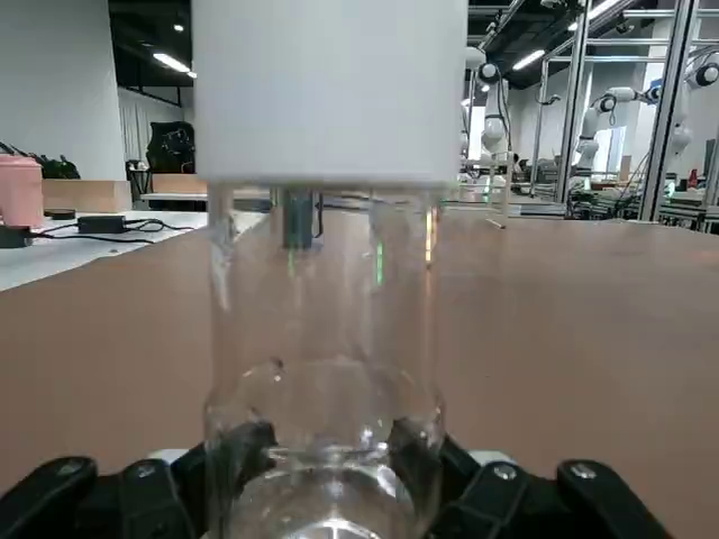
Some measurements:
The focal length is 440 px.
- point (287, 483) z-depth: 9.2 cm
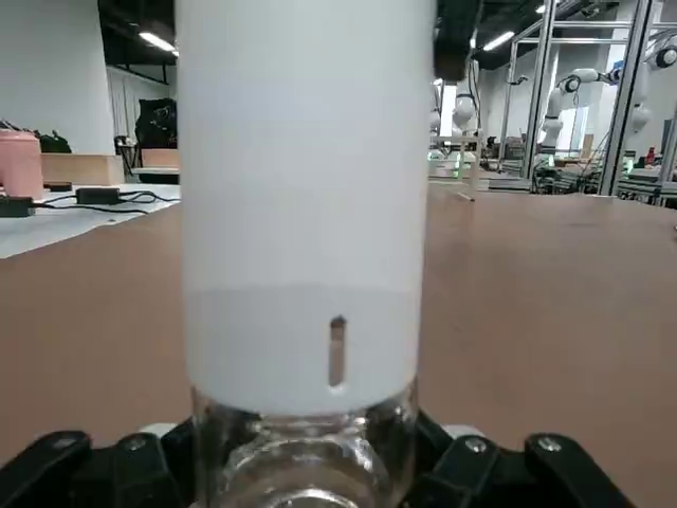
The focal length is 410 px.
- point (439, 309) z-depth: 34.8 cm
